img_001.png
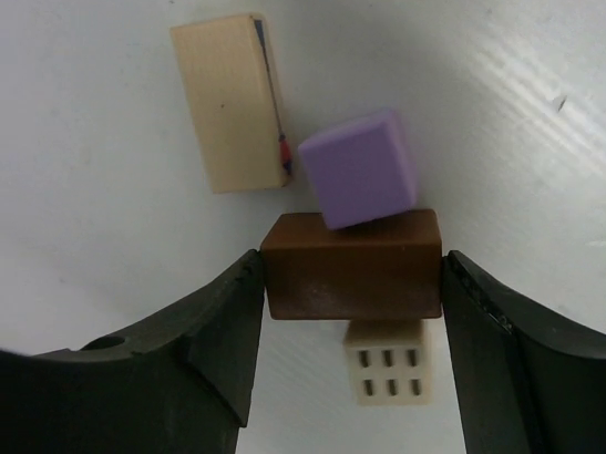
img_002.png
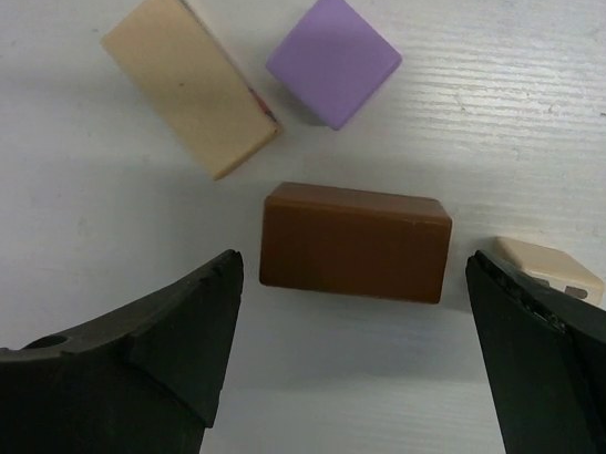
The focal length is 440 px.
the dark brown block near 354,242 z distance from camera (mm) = 137
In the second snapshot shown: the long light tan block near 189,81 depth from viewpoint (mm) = 143
